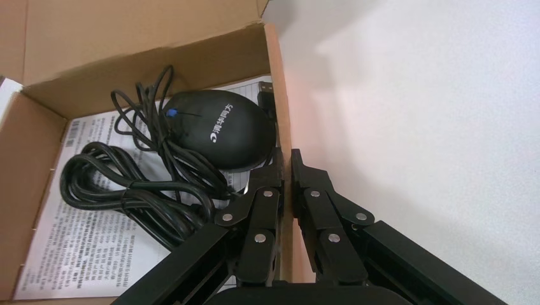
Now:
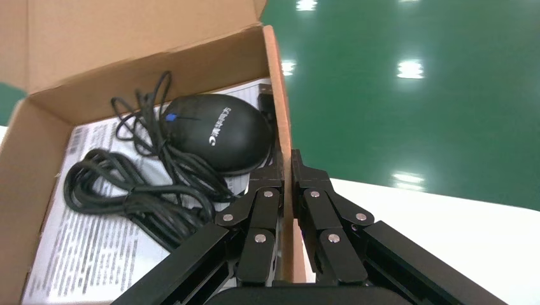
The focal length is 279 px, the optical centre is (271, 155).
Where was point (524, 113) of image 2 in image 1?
out of view
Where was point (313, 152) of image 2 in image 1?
out of view
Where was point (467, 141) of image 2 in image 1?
out of view
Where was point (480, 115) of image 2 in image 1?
out of view
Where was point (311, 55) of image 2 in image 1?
out of view
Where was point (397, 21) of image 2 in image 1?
out of view
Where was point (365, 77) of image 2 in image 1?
out of view
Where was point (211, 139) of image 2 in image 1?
moved
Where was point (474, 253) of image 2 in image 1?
out of view
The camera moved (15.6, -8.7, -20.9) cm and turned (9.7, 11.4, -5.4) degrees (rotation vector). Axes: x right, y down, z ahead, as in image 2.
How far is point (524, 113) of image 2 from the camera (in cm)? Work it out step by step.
In image 1: out of view, so can't triangulate
Estimated depth ≈ 35.2 cm
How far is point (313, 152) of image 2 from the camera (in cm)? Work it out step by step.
In image 1: out of view, so can't triangulate
Estimated depth ≈ 39.7 cm
